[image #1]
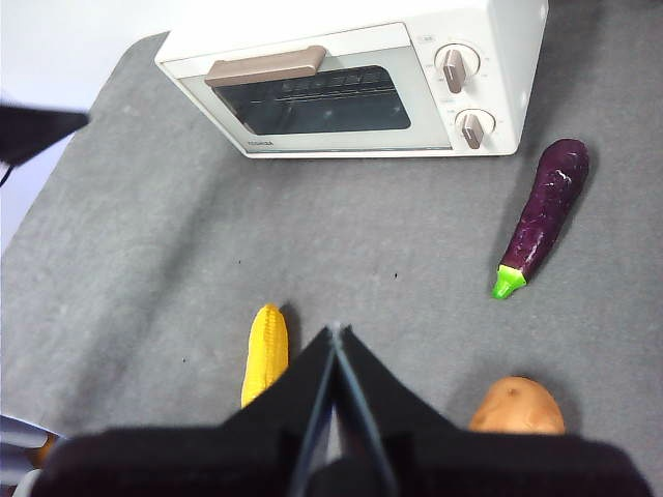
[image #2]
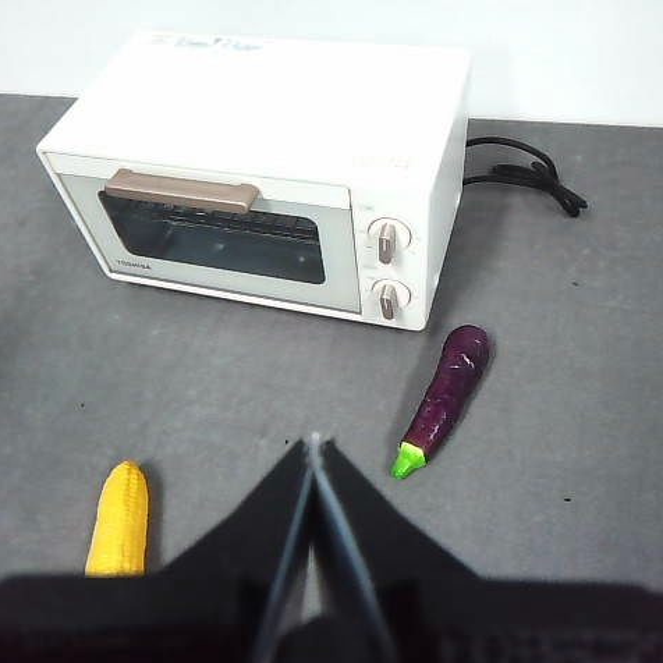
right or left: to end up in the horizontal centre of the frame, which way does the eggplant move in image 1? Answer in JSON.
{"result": "left"}

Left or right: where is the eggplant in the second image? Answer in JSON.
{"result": "right"}

